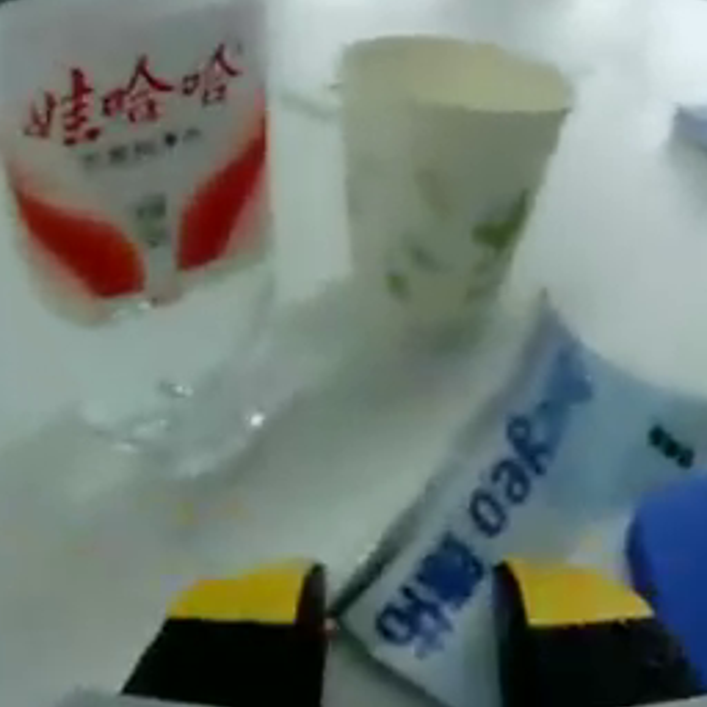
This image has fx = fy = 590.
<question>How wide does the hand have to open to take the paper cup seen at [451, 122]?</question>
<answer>5.4 cm.</answer>
